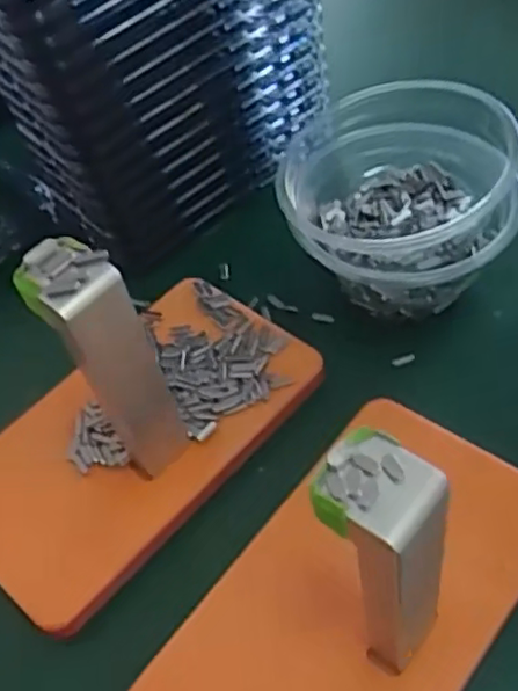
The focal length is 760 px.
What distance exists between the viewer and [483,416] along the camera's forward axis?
0.356 metres

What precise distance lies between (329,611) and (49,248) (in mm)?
170

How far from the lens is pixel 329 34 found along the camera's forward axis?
0.667 metres

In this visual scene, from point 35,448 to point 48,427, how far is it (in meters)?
0.012

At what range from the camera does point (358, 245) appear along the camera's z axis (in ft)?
1.160

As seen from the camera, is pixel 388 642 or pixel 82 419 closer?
pixel 388 642

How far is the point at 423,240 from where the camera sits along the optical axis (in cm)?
35.0

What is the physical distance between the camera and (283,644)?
0.946 ft

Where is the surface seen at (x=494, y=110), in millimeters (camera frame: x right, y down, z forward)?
(109, -109, 355)

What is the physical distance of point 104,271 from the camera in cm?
26.3

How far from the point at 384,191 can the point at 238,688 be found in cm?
24.8

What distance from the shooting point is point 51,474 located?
0.351 m

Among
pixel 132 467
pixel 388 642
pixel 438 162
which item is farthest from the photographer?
pixel 438 162

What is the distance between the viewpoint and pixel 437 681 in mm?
273

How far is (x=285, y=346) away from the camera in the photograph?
373mm

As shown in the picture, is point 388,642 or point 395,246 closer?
point 388,642

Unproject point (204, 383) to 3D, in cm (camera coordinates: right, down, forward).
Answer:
(-2.6, 1.8, 36.0)

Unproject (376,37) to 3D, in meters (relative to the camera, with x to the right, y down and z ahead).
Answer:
(0.102, -0.267, 0.673)

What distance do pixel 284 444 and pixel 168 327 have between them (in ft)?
0.284

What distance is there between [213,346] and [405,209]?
0.385ft

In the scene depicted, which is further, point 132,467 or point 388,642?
point 132,467

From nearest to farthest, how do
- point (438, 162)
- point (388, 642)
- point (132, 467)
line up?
point (388, 642)
point (132, 467)
point (438, 162)
